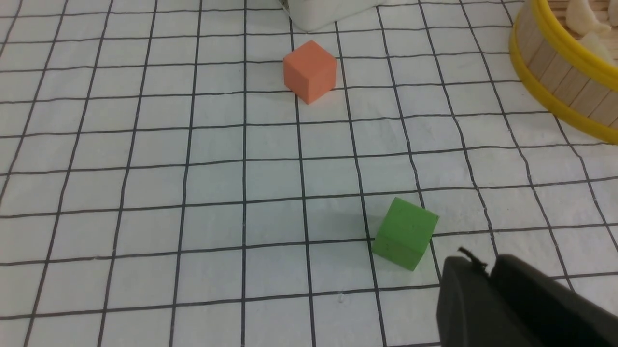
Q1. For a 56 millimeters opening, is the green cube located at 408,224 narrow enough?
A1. Yes

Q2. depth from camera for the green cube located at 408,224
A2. About 31.0 centimeters

